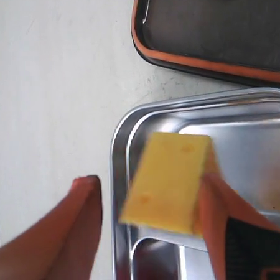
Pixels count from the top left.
Find the left/right offset of the yellow cheese at (169, 180) relative to the tips of the gripper. [cm] Leave out the unit. Count left as positive.
-0.8

Depth of the yellow cheese at (169, 180) from the viewer (cm)? Leave out the unit.
13.1

